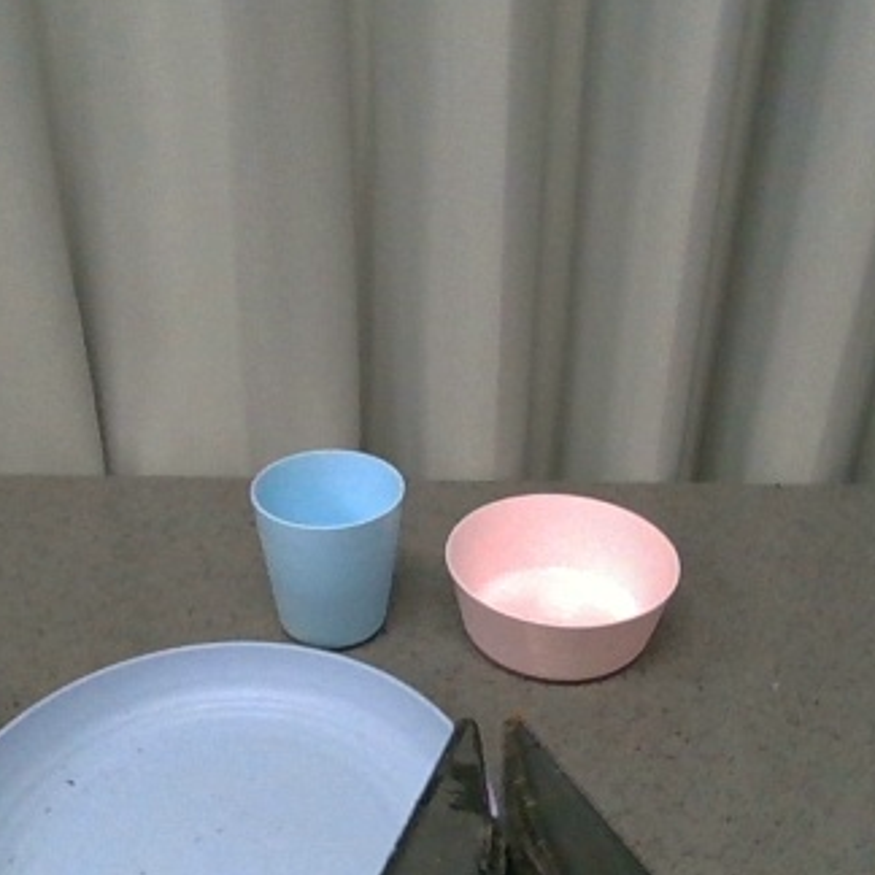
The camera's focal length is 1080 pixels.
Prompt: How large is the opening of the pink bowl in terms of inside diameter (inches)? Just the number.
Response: 4.5

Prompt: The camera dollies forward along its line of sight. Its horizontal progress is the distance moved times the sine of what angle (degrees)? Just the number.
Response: 63

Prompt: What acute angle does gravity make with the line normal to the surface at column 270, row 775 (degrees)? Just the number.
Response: 1

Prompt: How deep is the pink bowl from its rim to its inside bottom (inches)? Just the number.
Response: 1.8

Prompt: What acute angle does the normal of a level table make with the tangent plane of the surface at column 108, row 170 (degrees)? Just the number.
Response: 1

